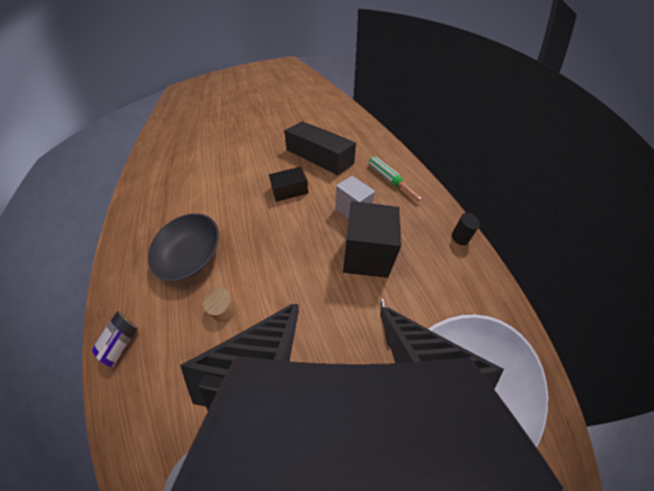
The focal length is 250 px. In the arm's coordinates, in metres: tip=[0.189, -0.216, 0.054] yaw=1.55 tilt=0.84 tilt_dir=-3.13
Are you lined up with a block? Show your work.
Block: at (372, 239)
Spot straight below the gripper: (333, 354)
Gap right in the image ≈ 0.032 m
Gap up in the image ≈ 0.095 m
Image right, in the arm's axes = (cos(yaw), sin(yaw)) = (cos(1.55), sin(1.55)) = (0.021, 1.000)
Image up, in the arm's axes = (-sin(yaw), cos(yaw)) = (-1.000, 0.021)
Move = gap right × image right + gap up × image up = 0.032 × (0.021, 1.000) + 0.095 × (-1.000, 0.021) = (-0.094, 0.034) m
Goal = tip + move = (0.189, -0.216) + (-0.094, 0.034) = (0.095, -0.182) m
Length of the move = √((-0.094)² + 0.034²) = 0.100 m
Lined up (within 0.02 m)? 0.100 ≥ 0.02, so no
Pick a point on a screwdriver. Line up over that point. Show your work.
Screwdriver: at (390, 176)
Spot straight below the gripper: (333, 354)
Gap right in the image ≈ 0.081 m
Gap up in the image ≈ 0.253 m
Image right, in the arm's axes = (cos(yaw), sin(yaw)) = (cos(1.55), sin(1.55)) = (0.021, 1.000)
Image up, in the arm's axes = (-sin(yaw), cos(yaw)) = (-1.000, 0.021)
Move = gap right × image right + gap up × image up = 0.081 × (0.021, 1.000) + 0.253 × (-1.000, 0.021) = (-0.251, 0.086) m
Goal = tip + move = (0.189, -0.216) + (-0.251, 0.086) = (-0.062, -0.130) m
Length of the move = √((-0.251)² + 0.086²) = 0.265 m
Lined up before moving (within 0.02 m)? 0.265 ≥ 0.02, so no
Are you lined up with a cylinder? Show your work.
Cylinder: at (220, 304)
Spot straight below the gripper: (333, 354)
Gap right in the image ≈ -0.118 m
Gap up in the image ≈ 0.039 m
Image right, in the arm's axes = (cos(yaw), sin(yaw)) = (cos(1.55), sin(1.55)) = (0.021, 1.000)
Image up, in the arm's axes = (-sin(yaw), cos(yaw)) = (-1.000, 0.021)
Move = gap right × image right + gap up × image up = -0.118 × (0.021, 1.000) + 0.039 × (-1.000, 0.021) = (-0.041, -0.117) m
Goal = tip + move = (0.189, -0.216) + (-0.041, -0.117) = (0.148, -0.333) m
Length of the move = √((-0.041)² + (-0.117)²) = 0.124 m
Lined up (within 0.02 m)? 0.124 ≥ 0.02, so no
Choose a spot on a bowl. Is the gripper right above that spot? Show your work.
Bowl: at (183, 247)
Spot straight below the gripper: (333, 354)
Gap right in the image ≈ -0.203 m
Gap up in the image ≈ 0.119 m
Image right, in the arm's axes = (cos(yaw), sin(yaw)) = (cos(1.55), sin(1.55)) = (0.021, 1.000)
Image up, in the arm's axes = (-sin(yaw), cos(yaw)) = (-1.000, 0.021)
Move = gap right × image right + gap up × image up = -0.203 × (0.021, 1.000) + 0.119 × (-1.000, 0.021) = (-0.123, -0.201) m
Goal = tip + move = (0.189, -0.216) + (-0.123, -0.201) = (0.066, -0.417) m
Length of the move = √((-0.123)² + (-0.201)²) = 0.236 m
Lined up (within 0.02 m)? 0.236 ≥ 0.02, so no
